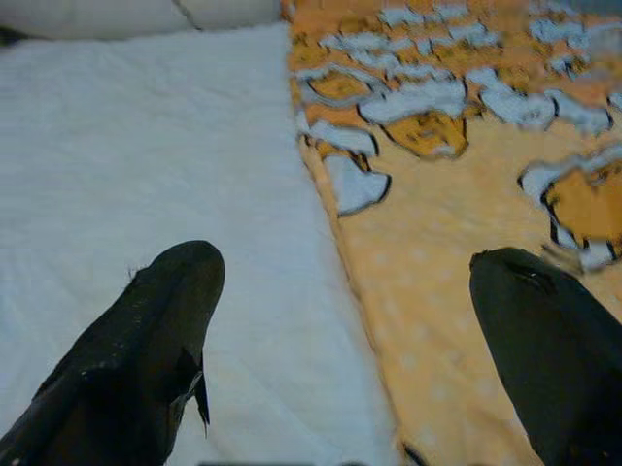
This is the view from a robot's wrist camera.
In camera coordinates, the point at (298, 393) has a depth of 265 millimetres.
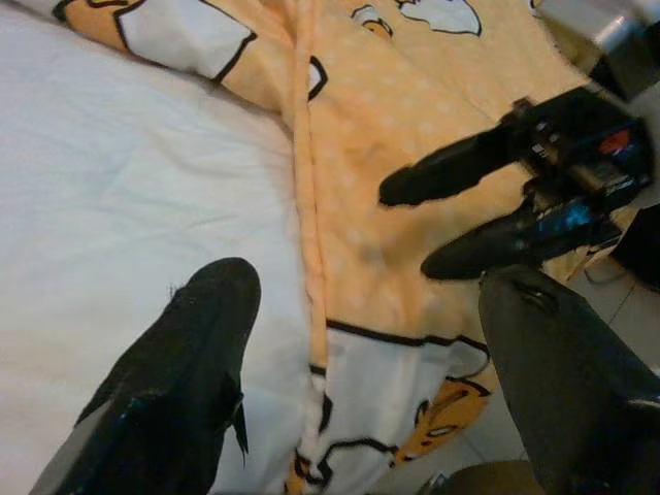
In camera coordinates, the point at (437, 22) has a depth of 485 millimetres.
